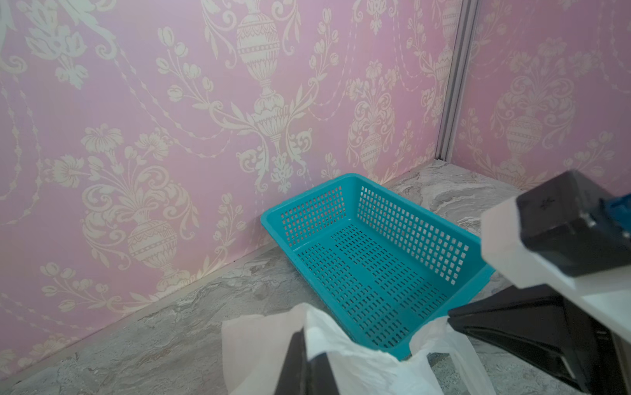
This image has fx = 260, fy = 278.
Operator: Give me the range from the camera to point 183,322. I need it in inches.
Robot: About 18.7 inches.
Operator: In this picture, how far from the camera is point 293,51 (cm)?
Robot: About 49.9 centimetres from the camera.
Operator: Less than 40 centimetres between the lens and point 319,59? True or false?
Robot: false
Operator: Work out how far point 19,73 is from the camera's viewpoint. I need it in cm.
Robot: The camera is 31.4 centimetres from point 19,73.
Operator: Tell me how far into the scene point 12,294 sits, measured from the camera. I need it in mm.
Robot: I'd estimate 396 millimetres.
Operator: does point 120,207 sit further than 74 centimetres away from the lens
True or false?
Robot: false
